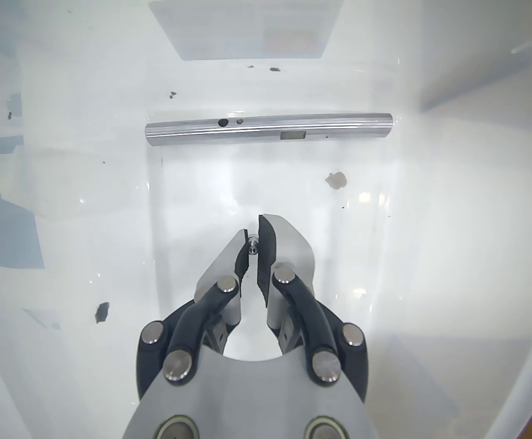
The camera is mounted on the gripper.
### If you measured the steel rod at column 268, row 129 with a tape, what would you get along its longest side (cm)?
16.6 centimeters

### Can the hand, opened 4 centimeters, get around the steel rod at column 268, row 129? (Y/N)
Y

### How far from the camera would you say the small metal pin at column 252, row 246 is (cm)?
12.0 centimeters

